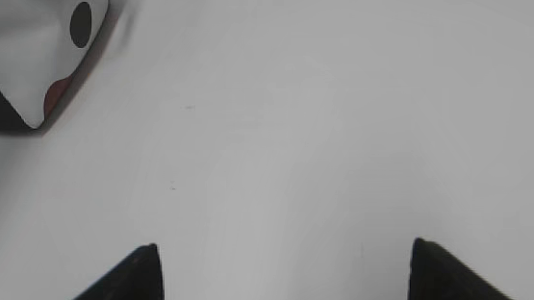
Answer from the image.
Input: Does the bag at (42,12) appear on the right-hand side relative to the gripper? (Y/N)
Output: N.
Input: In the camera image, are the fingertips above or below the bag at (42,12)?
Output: The fingertips appear below the bag at (42,12) in the camera image.
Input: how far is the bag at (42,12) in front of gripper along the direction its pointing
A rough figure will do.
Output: 14 inches in the pointing direction.
